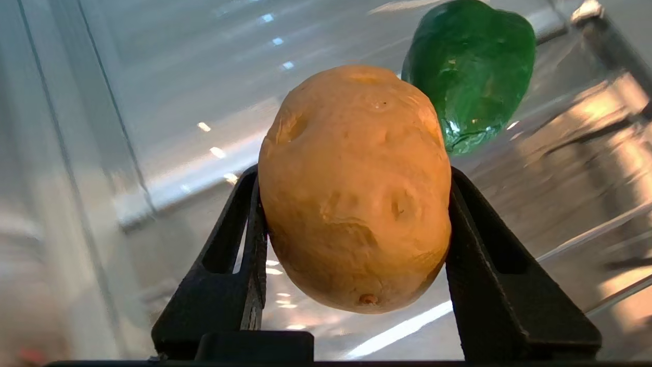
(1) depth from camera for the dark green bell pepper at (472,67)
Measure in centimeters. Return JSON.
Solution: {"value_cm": 18.4}
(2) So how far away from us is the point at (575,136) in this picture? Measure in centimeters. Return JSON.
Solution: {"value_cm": 29.7}
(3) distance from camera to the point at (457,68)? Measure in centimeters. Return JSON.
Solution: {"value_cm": 18.4}
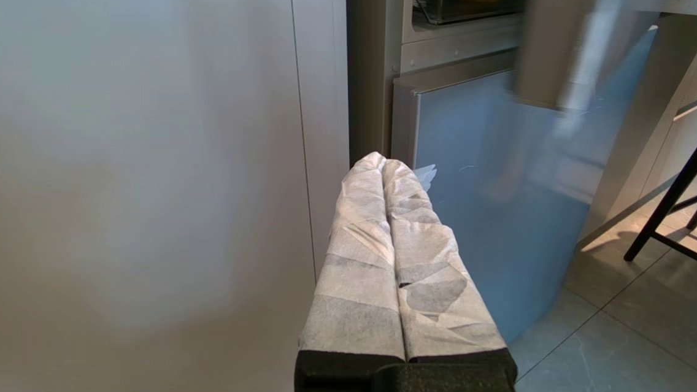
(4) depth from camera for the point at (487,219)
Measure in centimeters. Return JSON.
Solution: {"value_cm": 68.0}
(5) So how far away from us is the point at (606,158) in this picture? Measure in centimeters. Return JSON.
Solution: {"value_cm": 88.5}
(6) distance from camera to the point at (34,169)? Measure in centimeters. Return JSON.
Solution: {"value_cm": 33.9}
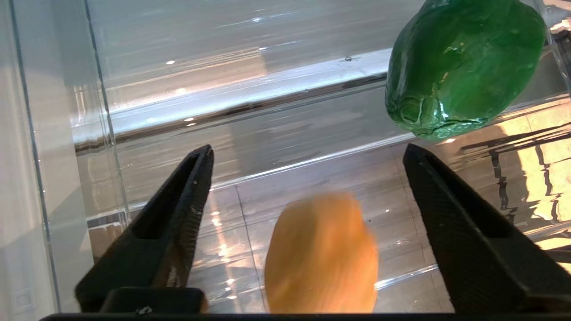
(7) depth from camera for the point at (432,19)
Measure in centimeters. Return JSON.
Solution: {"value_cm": 15.1}
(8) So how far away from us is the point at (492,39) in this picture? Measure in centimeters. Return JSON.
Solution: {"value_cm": 13.8}
